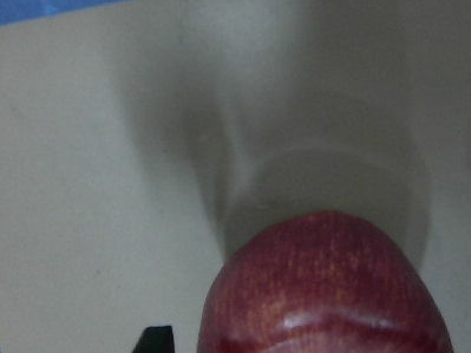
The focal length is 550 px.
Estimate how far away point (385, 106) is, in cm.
17.5
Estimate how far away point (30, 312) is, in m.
0.209
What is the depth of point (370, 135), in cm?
17.9
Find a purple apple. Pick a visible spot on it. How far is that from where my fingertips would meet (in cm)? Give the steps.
Where the fingertips would meet: pixel (338, 335), depth ≈ 16.0 cm
Purple apple: pixel (322, 326), depth ≈ 14.5 cm
Forward = object depth - fingertip depth = 14.5 - 16.0 = -1.5 cm
Right of the fingertips ≈ -0.5 cm
Down from the fingertips ≈ -0.8 cm
Straight-line distance = √(forward² + right² + down²) = √((-1.5)² + (-0.5)² + (-0.8)²) = 1.8 cm
